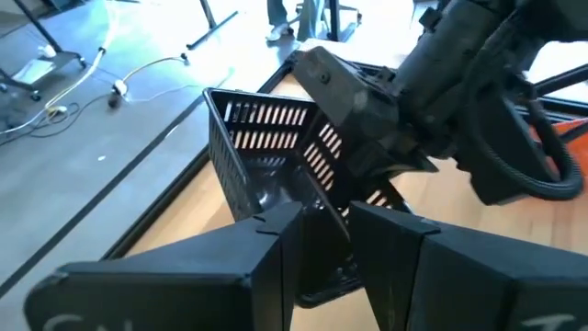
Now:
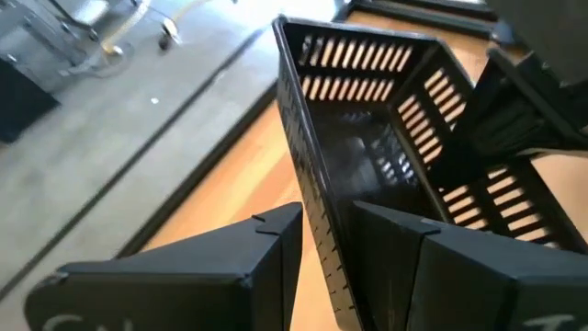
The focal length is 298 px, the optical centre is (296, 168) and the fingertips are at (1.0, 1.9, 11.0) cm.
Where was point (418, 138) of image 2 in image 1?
[319, 173]
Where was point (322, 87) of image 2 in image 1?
[243, 139]
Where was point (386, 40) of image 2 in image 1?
[287, 103]
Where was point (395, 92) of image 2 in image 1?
[300, 141]
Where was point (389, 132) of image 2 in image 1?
[298, 171]
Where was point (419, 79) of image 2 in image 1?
[315, 131]
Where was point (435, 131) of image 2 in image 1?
[330, 167]
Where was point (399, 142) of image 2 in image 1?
[306, 177]
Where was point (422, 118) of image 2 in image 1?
[320, 158]
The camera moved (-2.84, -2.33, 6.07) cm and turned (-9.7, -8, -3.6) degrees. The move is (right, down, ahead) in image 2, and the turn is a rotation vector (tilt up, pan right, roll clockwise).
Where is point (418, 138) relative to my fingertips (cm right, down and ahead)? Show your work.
In image 1: (319, 173)
Lens distortion: small
Without the rotation = (319, 173) rotated by (9.7, 8, 3.6) degrees = (363, 125)
Disparity in x = 363 - 418 = -55 px
Pixels from centre = 363 - 296 = 67 px
Depth = (focal length × move right - pixels from centre × move ahead) / disparity = (298 × (-2.84) - 67 × 6.07) / (-55) = (-846.32 - 406.69) / (-55) = -1253.01 / (-55) = 22.8 cm
Right of the camera = (x - centre x) × depth / focal length = (418 - 296) × 22.8 / 298 = 9.3 cm
Down from the camera = (y - centre y) × depth / focal length = (138 - 168) × 22.8 / 298 = -2.3 cm
From the fingertips = (right, down, depth) - fingertips = (9.3, -2.3, 22.8) - (1.0, 1.9, 11.0) = (8.3, -4.2, 11.8) cm
Would the fingertips close on that exact spot? no
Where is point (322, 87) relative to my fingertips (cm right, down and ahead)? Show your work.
In image 1: (243, 139)
Lens distortion: small
Without the rotation = (243, 139) rotated by (9.7, 8, 3.6) degrees = (288, 85)
Disparity in x = 288 - 322 = -34 px
Pixels from centre = 288 - 296 = -8 px
Depth = (focal length × move right - pixels from centre × move ahead) / disparity = (298 × (-2.84) - (-8) × 6.07) / (-34) = (-846.32 - (-48.56)) / (-34) = -797.76 / (-34) = 23.5 cm
Right of the camera = (x - centre x) × depth / focal length = (322 - 296) × 23.5 / 298 = 2.1 cm
Down from the camera = (y - centre y) × depth / focal length = (87 - 168) × 23.5 / 298 = -6.4 cm
From the fingertips = (right, down, depth) - fingertips = (2.1, -6.4, 23.5) - (1.0, 1.9, 11.0) = (1.1, -8.3, 12.5) cm
Would the fingertips close on that exact spot? no
